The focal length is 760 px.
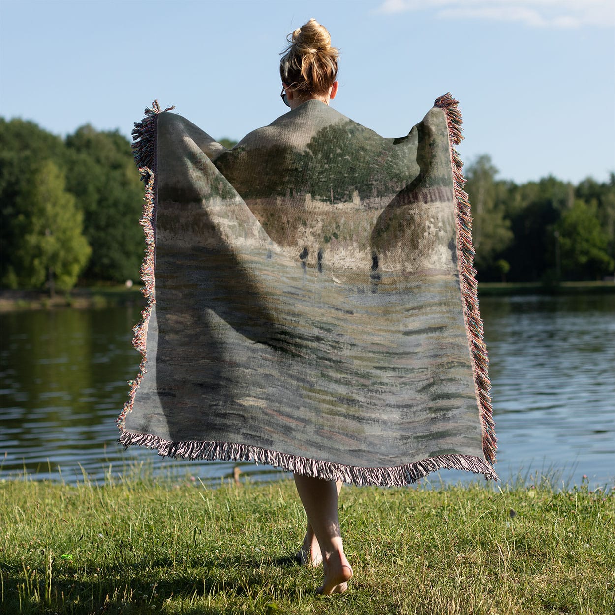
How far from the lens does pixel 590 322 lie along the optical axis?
30656 millimetres

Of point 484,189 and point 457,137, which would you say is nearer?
point 457,137

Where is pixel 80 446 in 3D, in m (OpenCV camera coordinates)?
(-3.34, 2.04, 11.20)

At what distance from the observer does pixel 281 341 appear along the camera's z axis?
298 cm

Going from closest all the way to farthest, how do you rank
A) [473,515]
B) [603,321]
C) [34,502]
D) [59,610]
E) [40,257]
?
[59,610] < [473,515] < [34,502] < [603,321] < [40,257]

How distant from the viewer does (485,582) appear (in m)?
2.95

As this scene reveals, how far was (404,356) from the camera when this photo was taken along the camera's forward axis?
305 cm

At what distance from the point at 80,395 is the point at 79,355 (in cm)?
698

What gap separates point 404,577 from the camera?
301cm

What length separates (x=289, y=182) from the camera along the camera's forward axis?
118 inches

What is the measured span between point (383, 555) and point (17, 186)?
184ft

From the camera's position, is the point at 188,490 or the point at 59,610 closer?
the point at 59,610

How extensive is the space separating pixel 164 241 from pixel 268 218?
442 millimetres

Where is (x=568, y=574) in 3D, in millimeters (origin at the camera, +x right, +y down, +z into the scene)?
(1041, 1067, 3045)

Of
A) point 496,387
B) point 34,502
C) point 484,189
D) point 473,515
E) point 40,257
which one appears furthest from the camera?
point 484,189

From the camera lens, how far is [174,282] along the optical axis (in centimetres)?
307

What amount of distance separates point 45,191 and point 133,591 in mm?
50808

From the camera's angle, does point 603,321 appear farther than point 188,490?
Yes

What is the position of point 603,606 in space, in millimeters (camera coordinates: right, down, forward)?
(1059, 1070, 2727)

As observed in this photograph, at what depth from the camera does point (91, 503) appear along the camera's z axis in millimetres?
5055

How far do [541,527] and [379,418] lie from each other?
125 cm

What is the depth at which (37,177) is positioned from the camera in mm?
50500

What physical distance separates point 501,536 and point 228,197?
197 centimetres
